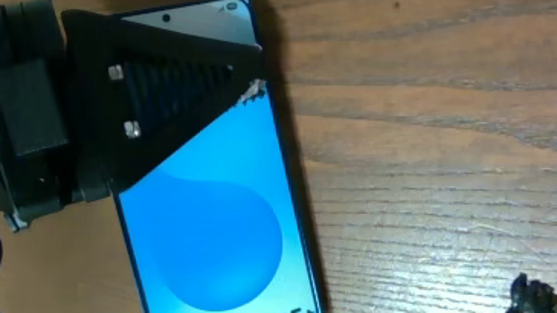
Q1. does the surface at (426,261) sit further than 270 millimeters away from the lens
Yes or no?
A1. No

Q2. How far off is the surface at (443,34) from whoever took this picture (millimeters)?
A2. 186 millimeters

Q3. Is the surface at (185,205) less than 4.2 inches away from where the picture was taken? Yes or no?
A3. No

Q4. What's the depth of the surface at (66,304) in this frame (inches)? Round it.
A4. 14 inches

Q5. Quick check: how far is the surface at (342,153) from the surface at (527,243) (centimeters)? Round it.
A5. 8 centimeters

